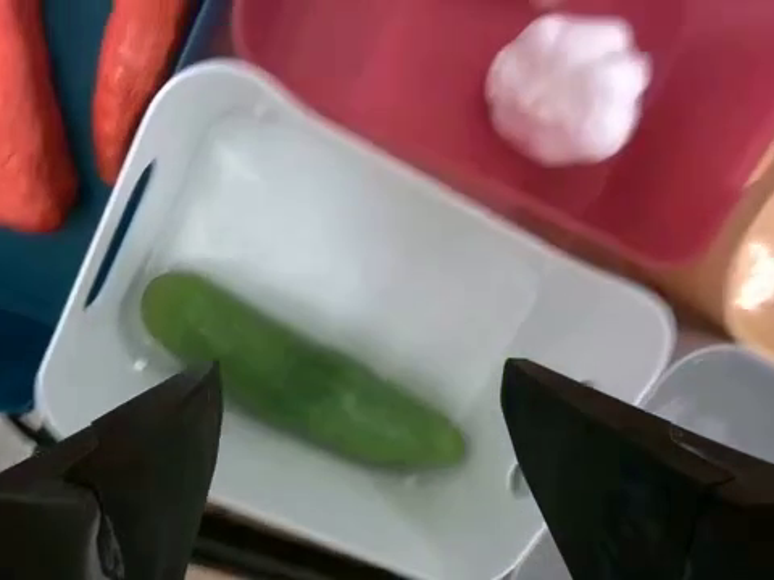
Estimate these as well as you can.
Along the gripper's pointing direction, the white basket at (326, 210) lies ahead of the fingertips by 14.3 centimetres.
To face the white basket at (326, 210) head-on, the arm should shift in its camera frame up.
Lining my fingers up with the white basket at (326, 210) takes a sideways move of 0.5 centimetres to the left.
